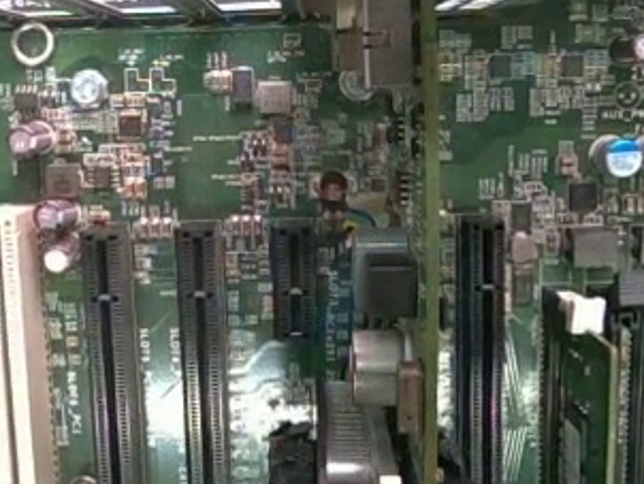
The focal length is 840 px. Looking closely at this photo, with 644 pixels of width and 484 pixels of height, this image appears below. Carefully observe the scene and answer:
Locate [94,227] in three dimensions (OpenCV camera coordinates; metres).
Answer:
(-0.049, -0.003, 0.182)

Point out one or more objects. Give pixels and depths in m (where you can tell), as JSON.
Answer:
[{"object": "motherboard", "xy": [216, 150], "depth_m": 0.183}, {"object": "gpu", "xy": [425, 384]}]

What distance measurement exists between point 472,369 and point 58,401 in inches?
3.66

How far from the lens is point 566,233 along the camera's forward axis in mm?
187

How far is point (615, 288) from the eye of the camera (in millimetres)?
173

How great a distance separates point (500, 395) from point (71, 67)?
4.66 inches

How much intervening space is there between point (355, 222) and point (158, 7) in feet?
0.202

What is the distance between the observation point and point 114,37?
0.584ft

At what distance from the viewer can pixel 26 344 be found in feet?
0.586

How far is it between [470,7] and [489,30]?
0.051 ft

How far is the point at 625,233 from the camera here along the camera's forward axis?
187 millimetres

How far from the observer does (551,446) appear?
19.1 cm

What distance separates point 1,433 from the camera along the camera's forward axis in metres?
0.181

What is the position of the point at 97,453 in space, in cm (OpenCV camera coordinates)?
(-5.1, 4.8, 19.2)

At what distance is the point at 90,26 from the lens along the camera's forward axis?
18.0cm
